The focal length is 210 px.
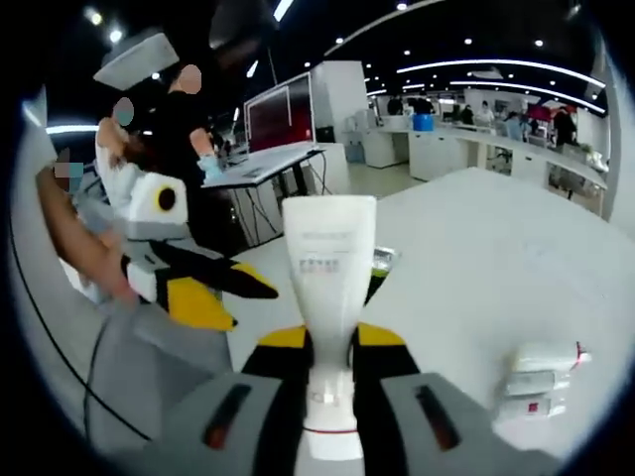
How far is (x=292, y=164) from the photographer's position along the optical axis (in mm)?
509

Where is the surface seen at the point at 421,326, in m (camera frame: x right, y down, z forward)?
(0.127, 0.130, 0.248)

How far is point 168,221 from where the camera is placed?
0.16 m

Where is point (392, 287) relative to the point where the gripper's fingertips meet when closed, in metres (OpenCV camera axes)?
(0.092, 0.034, 0.198)

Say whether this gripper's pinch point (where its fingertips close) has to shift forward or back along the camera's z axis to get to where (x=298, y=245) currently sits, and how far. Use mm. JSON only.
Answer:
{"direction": "back", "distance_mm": 38}

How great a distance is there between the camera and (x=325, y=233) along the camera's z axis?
0.09 meters

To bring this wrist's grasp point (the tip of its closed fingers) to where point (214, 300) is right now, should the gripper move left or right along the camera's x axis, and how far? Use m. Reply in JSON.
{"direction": "left", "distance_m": 0.079}

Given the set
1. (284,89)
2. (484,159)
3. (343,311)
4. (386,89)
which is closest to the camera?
(343,311)

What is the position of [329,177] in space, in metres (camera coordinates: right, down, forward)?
(0.003, -0.574, 2.090)

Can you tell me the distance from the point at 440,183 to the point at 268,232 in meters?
1.63

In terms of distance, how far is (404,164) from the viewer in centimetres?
381.3

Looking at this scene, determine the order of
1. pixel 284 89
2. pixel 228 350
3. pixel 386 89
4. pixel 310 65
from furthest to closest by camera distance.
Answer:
pixel 386 89 > pixel 310 65 > pixel 284 89 > pixel 228 350

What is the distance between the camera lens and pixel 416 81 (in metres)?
4.18

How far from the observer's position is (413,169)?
9.587 ft

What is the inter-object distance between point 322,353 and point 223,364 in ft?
0.81

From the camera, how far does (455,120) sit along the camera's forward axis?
12.110 feet

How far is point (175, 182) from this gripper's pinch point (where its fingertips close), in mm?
196

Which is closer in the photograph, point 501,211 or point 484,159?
point 501,211

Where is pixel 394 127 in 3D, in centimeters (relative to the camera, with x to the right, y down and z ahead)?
(107.4, -175.2, 302.9)

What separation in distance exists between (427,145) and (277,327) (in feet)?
9.69

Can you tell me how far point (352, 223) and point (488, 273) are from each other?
35.5 centimetres

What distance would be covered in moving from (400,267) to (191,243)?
0.33 m

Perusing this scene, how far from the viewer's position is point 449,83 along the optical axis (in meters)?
3.55

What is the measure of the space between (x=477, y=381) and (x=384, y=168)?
3.94 m

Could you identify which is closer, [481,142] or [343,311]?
[343,311]

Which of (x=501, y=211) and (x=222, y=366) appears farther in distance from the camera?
(x=501, y=211)

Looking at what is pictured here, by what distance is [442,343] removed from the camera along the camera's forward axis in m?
0.22
